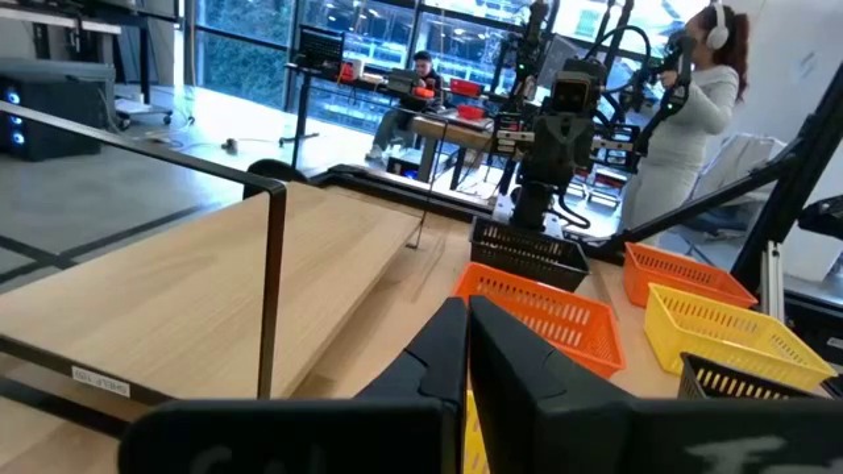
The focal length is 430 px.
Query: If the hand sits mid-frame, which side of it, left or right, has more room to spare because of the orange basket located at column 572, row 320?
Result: Left
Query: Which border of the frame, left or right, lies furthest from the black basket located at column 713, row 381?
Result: Left
